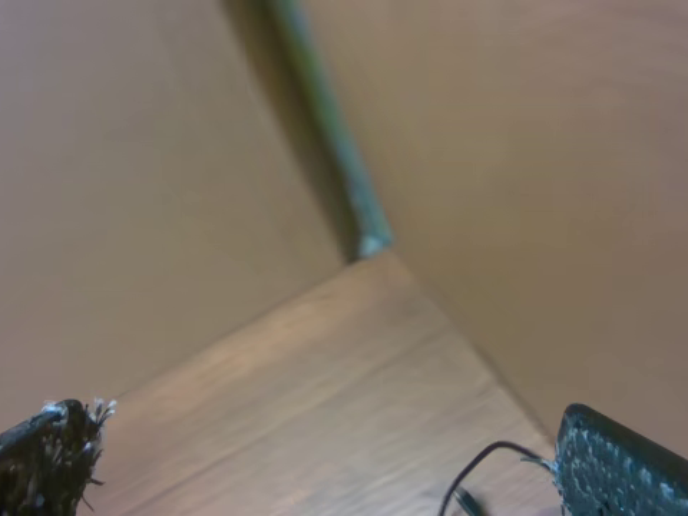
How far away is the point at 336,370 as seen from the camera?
55.7cm

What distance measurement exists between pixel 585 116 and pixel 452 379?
37.9 centimetres

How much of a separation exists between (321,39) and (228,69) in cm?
9.7

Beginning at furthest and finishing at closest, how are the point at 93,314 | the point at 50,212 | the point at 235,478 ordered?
the point at 93,314 → the point at 235,478 → the point at 50,212

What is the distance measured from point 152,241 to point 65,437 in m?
0.488

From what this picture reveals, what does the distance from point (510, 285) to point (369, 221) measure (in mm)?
334

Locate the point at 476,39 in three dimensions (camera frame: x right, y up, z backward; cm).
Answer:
(5.9, 9.7, -20.7)

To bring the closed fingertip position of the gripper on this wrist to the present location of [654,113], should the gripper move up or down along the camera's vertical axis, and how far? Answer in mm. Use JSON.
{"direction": "up", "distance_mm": 78}

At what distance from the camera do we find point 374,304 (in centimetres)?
60.7

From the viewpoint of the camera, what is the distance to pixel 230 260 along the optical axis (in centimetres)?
58.9

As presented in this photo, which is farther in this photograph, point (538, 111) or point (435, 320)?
point (435, 320)

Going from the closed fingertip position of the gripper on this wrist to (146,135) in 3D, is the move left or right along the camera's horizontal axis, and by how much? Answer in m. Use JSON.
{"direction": "left", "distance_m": 0.196}

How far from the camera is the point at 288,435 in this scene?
0.518 m

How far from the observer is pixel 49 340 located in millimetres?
553

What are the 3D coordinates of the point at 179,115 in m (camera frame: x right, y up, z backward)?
(-0.166, 0.144, -0.463)

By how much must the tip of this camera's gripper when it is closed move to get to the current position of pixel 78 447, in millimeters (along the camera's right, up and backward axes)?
(-46, 0, 12)

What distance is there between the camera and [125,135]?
454 mm

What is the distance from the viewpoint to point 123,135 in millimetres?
453

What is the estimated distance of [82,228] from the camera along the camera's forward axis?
1.610 ft

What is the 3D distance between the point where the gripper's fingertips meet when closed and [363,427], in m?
0.429

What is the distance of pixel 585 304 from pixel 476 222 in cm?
10.3

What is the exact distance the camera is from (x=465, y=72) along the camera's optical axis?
0.231 meters

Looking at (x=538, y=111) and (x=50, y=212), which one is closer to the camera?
(x=538, y=111)

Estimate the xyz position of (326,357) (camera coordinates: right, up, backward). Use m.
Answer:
(-0.022, -0.123, -0.575)

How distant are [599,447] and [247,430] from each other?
513mm

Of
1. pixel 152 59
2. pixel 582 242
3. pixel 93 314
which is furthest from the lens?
pixel 93 314

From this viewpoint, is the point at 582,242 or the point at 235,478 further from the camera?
the point at 235,478
